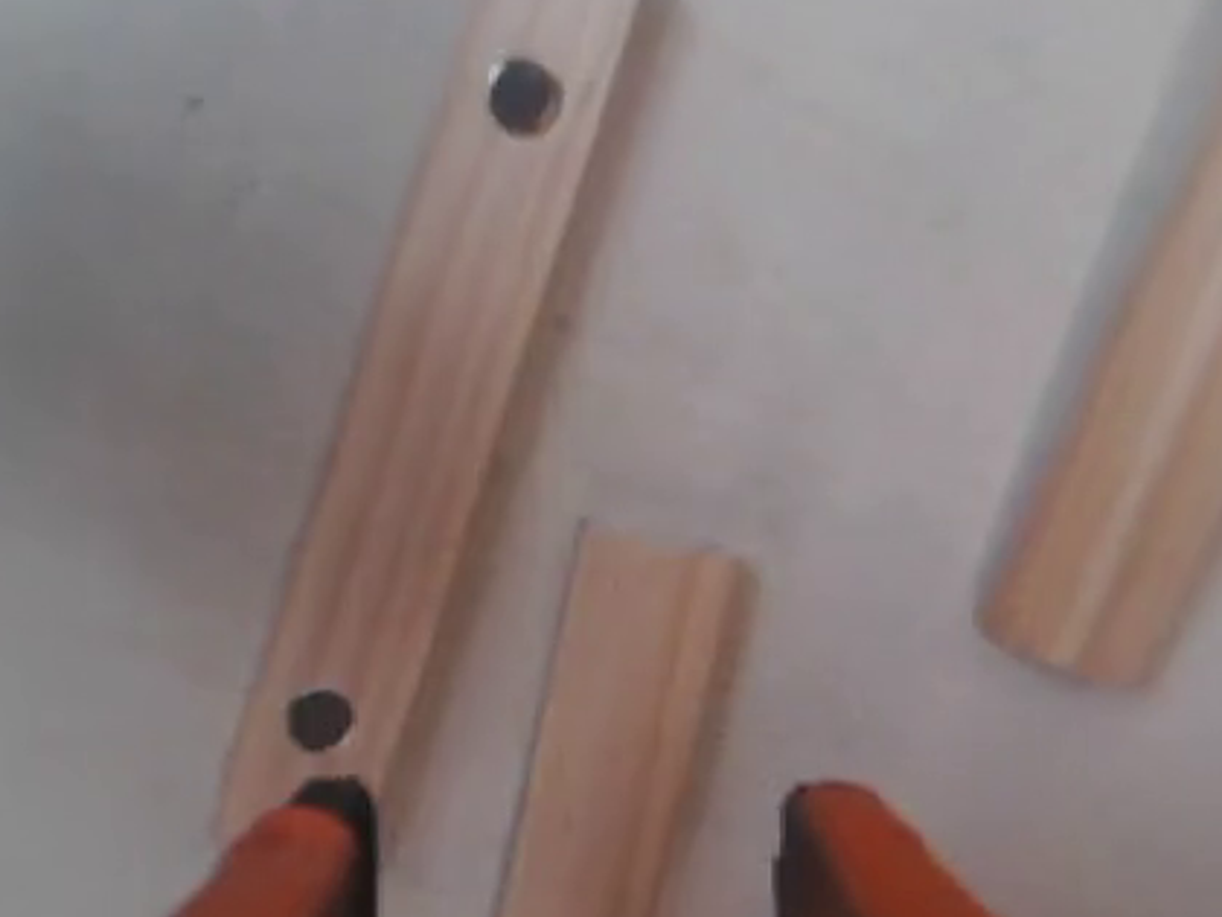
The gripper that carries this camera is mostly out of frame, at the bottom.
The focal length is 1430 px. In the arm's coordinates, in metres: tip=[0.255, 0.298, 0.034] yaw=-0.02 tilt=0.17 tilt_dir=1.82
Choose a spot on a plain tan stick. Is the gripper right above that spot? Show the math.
Plain tan stick: pixel (606, 831)
Spot straight below the gripper: (602, 702)
Error right in the picture ≈ 0.000 m
Error up in the picture ≈ -0.015 m
Picture right, in the arm's axes = (cos(yaw), sin(yaw)) = (cos(-0.02), sin(-0.02)) = (1.000, -0.020)
Picture up, in the arm's axes = (-sin(yaw), cos(yaw)) = (0.020, 1.000)
Move = error right × picture right + error up × picture up = 0.000 × (1.000, -0.020) + (-0.015) × (0.020, 1.000) = (0.000, -0.015) m
Target = tip + move = (0.255, 0.298) + (0.000, -0.015) = (0.255, 0.283) m
Distance to move = √(0.000² + (-0.015)²) = 0.015 m
Lined up (within 0.02 m)? 0.015 < 0.02, so yes
